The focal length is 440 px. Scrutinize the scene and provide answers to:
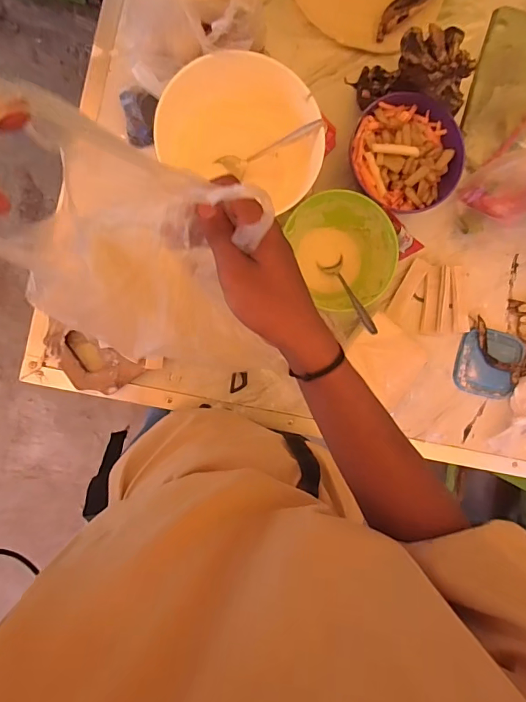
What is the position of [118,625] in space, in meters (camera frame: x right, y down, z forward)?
(-0.077, 0.147, 0.237)

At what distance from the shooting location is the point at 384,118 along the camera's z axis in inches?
22.00

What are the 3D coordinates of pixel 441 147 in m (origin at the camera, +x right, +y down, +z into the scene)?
(0.238, -0.271, 0.577)

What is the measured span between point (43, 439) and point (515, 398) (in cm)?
127.4

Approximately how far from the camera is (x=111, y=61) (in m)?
0.594

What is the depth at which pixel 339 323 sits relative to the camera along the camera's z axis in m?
0.610

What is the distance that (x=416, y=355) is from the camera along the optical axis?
613mm

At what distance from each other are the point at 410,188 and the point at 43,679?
60.3 centimetres

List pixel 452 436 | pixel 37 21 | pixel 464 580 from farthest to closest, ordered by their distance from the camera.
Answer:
pixel 37 21 → pixel 452 436 → pixel 464 580

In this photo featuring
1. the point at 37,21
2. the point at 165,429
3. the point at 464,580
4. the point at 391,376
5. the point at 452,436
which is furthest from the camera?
the point at 37,21

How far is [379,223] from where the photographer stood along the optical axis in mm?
571

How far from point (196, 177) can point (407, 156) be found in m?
0.404

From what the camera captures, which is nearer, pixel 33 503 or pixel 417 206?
pixel 417 206

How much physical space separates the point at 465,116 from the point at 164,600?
2.316 ft

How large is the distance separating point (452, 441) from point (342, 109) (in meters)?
0.507

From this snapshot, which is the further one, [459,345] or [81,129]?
[459,345]

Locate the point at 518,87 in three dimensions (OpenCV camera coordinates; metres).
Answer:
(0.365, -0.375, 0.615)

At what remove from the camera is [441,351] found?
2.074ft

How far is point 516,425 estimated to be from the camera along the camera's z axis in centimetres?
63.6

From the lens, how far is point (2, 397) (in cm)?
129.7

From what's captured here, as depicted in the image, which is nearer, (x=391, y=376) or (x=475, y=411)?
(x=391, y=376)

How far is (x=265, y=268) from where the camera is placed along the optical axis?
282 mm

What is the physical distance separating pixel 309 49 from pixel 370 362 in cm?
44.4
